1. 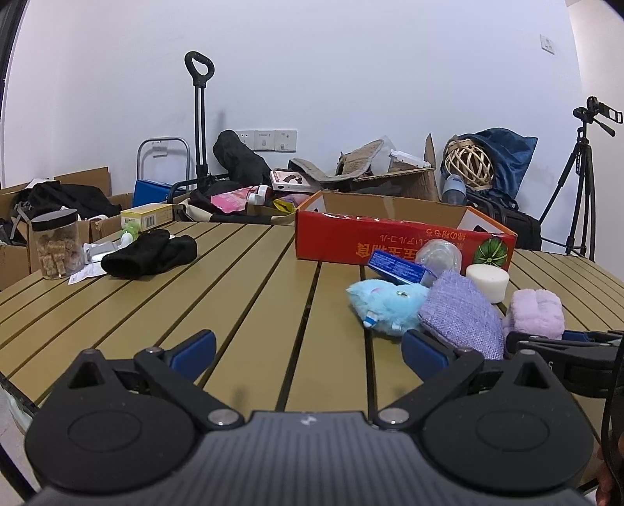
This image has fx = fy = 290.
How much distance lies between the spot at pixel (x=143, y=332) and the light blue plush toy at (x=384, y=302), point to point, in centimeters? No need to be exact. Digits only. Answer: 22
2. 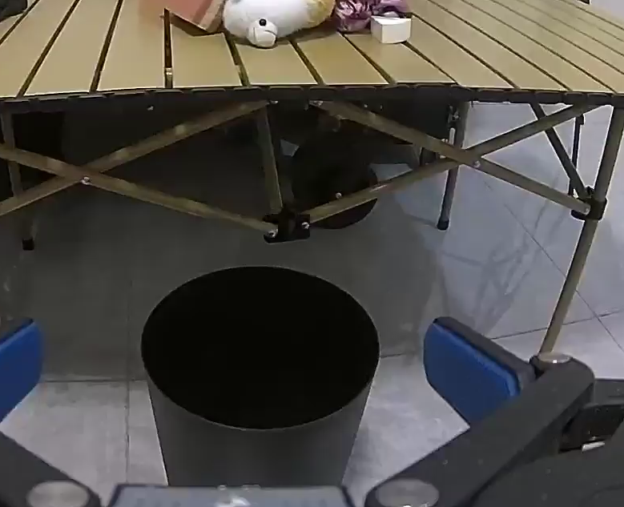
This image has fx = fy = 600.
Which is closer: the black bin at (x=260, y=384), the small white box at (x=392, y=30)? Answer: small white box
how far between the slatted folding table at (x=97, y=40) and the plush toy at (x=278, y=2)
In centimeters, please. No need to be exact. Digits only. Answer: 19
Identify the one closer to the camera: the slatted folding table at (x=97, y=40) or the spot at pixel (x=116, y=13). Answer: slatted folding table at (x=97, y=40)
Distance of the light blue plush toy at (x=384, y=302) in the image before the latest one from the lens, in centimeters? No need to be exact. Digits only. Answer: 24
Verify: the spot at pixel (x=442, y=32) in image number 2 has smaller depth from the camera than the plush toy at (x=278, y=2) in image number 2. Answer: Nope
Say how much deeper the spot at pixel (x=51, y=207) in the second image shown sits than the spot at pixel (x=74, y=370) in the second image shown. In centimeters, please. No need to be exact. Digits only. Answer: 34
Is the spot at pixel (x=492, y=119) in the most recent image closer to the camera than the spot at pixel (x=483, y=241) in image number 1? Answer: Nope
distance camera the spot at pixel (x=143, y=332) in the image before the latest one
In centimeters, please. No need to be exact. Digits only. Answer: 24
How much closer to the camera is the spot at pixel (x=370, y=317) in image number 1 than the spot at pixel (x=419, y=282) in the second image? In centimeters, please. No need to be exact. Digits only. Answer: 84
